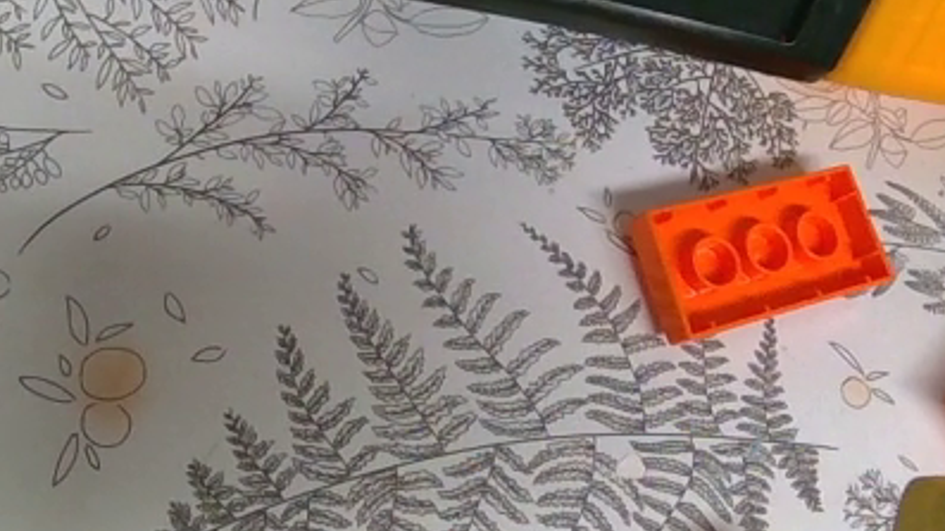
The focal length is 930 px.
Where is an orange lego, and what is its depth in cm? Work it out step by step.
Position in the image: (746, 255)
Edge pixels: (742, 191), (777, 312)
Size in the image = √((777 − 742)² + (312 − 191)²) = 126 px
Actual size ≈ 3.1 cm
Distance = focal length × actual size ÷ size in the image = 930 × 3.1 ÷ 126 = 22.9 cm
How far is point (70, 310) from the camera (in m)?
0.19
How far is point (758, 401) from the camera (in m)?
0.23
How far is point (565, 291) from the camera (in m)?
0.22
